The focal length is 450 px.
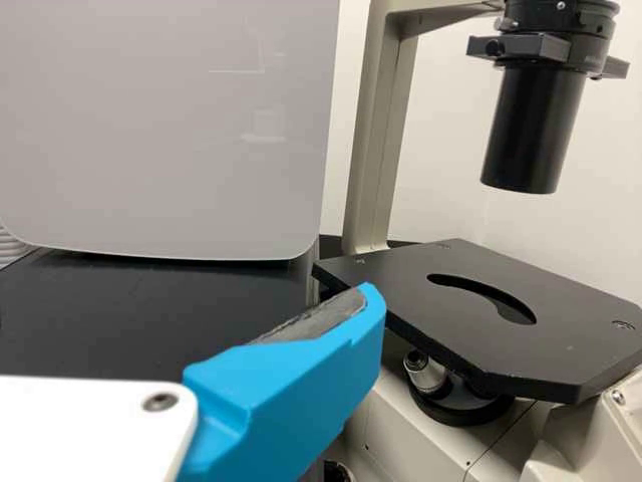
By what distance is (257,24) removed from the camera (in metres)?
0.348

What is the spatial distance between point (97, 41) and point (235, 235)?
0.610ft

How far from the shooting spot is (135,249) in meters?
0.415

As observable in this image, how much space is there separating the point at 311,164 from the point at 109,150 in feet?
0.556

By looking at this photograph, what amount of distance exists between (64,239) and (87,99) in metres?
0.128

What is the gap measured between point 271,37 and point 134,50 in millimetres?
107

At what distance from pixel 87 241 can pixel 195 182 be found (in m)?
0.115

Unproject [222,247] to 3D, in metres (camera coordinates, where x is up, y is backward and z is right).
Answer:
(-0.007, -0.415, -0.090)

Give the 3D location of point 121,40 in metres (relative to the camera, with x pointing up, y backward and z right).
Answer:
(0.154, -0.352, -0.154)

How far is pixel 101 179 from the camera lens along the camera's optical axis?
1.283 ft

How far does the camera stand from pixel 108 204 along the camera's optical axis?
15.71 inches

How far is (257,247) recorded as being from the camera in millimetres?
415

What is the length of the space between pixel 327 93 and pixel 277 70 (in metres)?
0.043

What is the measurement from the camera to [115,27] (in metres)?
0.348

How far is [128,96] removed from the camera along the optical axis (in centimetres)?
36.7

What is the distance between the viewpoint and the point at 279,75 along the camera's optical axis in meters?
0.361

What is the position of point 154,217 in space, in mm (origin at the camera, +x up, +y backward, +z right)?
(20, -404, -148)

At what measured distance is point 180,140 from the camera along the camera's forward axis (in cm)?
38.0
